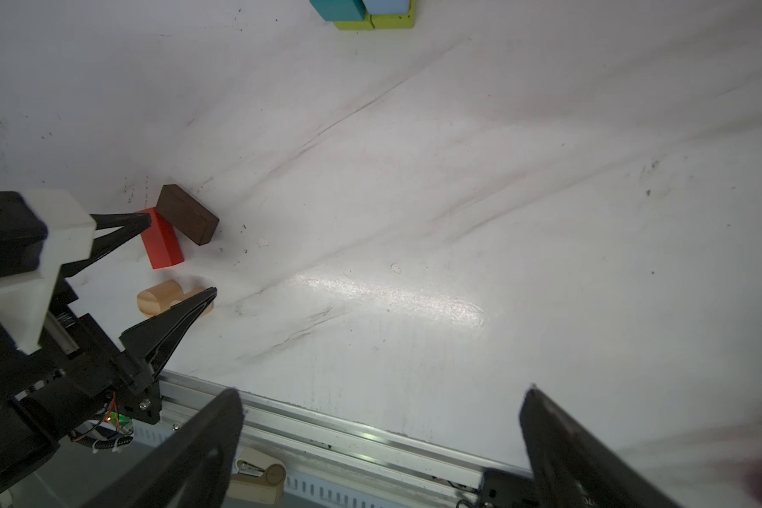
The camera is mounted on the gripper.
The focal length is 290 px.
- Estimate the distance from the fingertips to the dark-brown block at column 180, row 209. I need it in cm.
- 29.0 cm.
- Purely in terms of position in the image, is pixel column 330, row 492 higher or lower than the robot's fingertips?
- Lower.
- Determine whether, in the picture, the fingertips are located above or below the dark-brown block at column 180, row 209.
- Below.
